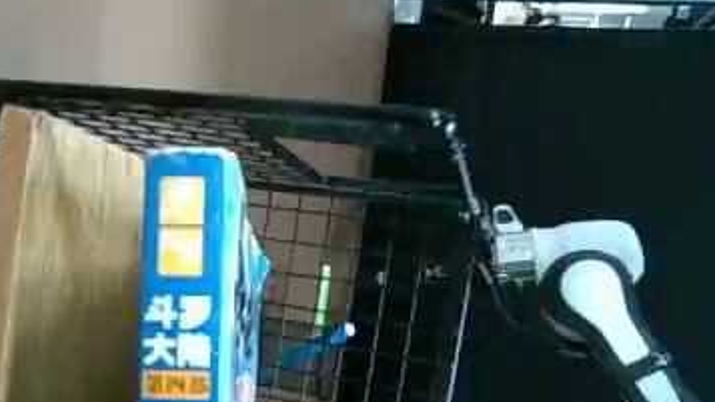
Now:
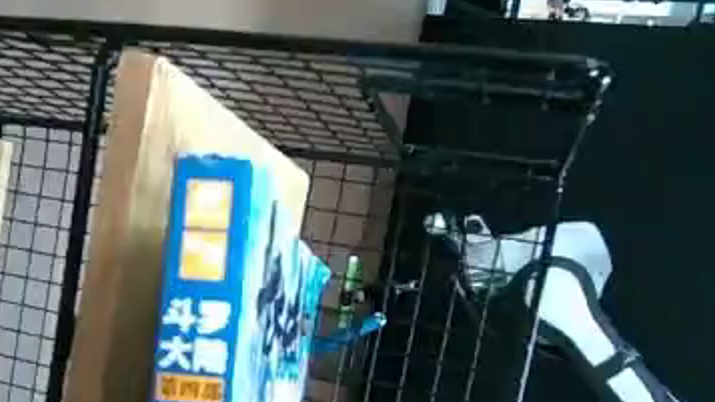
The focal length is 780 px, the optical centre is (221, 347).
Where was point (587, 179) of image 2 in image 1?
[558, 181]
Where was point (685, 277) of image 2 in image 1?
[659, 275]
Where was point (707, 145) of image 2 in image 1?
[675, 144]
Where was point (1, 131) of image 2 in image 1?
out of view
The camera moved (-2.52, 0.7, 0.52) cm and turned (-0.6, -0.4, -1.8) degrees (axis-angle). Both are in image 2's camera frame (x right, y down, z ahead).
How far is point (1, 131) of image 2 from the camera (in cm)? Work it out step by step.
Same point in image 1: out of view, so can't triangulate
Depth by eye: about 35.5 cm
